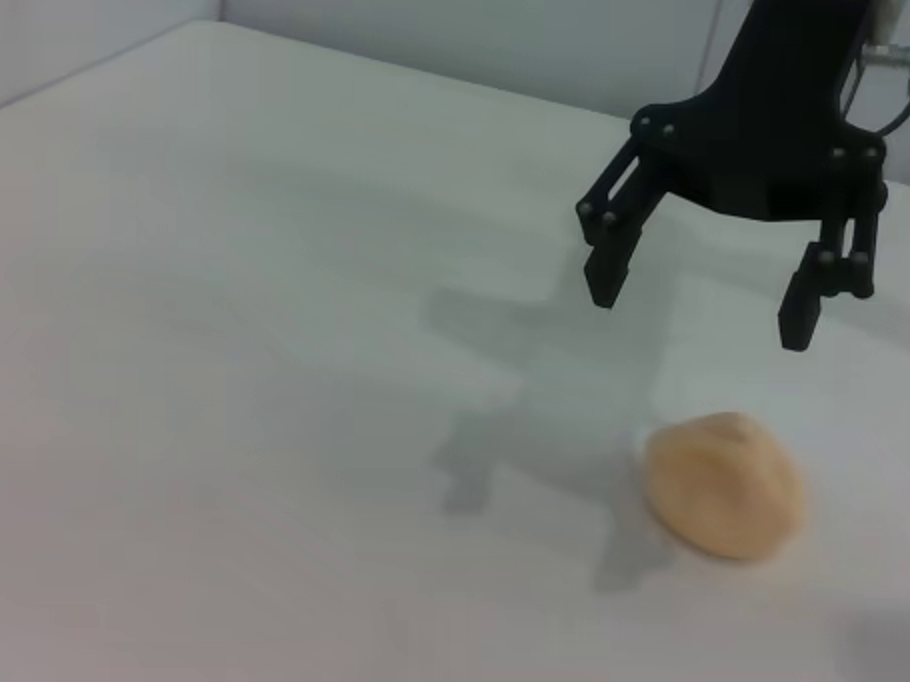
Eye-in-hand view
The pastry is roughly 5.9 centimeters across.
